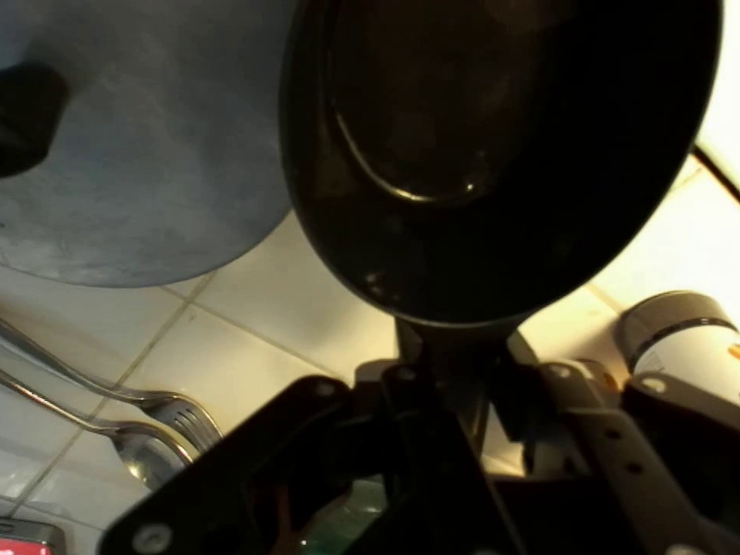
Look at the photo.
Question: Determine whether the pale-labelled jar at 711,363 is positioned farther from the camera than the surface at 441,281.
[a] No
[b] Yes
Answer: b

Question: Please report the distance between the lens and the surface at 107,408.
[a] 603 mm
[b] 1292 mm
[c] 282 mm
Answer: c

Question: From the camera, how far is the surface at 142,241?
[a] 94 mm
[b] 188 mm
[c] 47 mm
[d] 24 mm
Answer: b

Question: The surface at 688,192 is how far from the camera?
[a] 211 mm
[b] 457 mm
Answer: a

Question: Let me know the depth of the surface at 437,158.
[a] 167 mm
[b] 119 mm
Answer: a

Question: What's the z-distance of the surface at 82,518 from the camera?
[a] 360 mm
[b] 244 mm
Answer: a

Question: Find the distance between the surface at 226,390 and the camera.
[a] 460 mm
[b] 277 mm
Answer: b

Question: How far does the surface at 82,518 sit from the pale-labelled jar at 711,363?
[a] 368 mm
[b] 658 mm
[c] 206 mm
[d] 1175 mm
Answer: a

